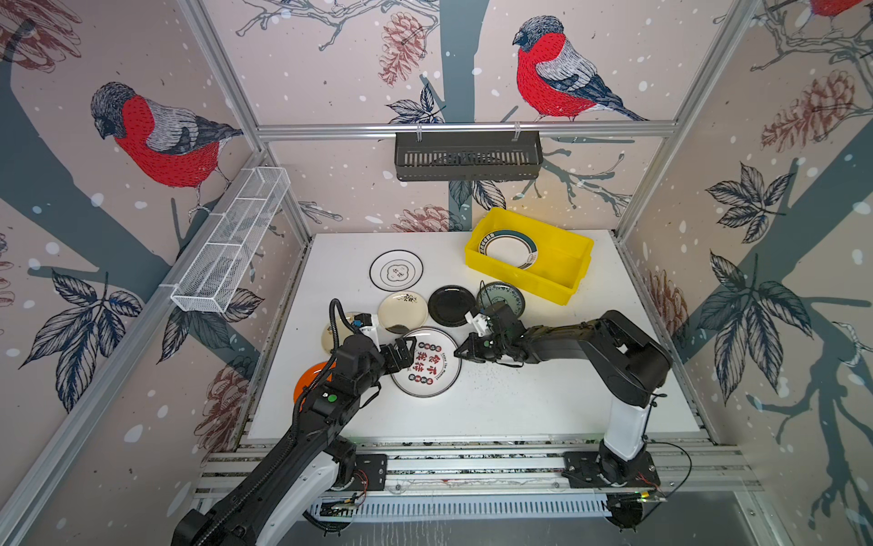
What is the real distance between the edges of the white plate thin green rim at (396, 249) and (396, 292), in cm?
16.6
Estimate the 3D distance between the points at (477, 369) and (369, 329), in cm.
33.4
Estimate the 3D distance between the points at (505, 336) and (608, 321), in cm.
25.2
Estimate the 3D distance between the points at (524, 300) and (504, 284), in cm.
8.9
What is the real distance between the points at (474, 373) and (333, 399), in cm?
42.2
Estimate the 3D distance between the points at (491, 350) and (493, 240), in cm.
48.0
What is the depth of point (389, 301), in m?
1.04
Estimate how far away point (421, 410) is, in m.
0.85
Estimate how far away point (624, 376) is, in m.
0.49
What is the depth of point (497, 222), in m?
1.22
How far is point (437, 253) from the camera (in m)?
1.19
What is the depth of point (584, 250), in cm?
111.0
